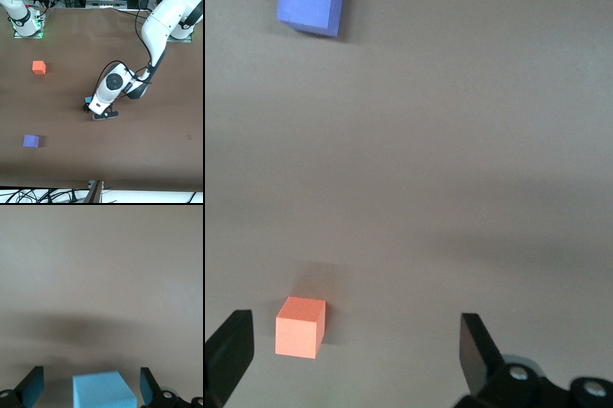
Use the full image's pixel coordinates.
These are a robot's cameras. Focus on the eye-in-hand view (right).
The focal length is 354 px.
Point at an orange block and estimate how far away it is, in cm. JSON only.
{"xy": [300, 328], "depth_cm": 50.9}
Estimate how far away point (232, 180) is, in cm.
51.6
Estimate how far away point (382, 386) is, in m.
0.60
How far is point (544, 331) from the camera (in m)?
0.55
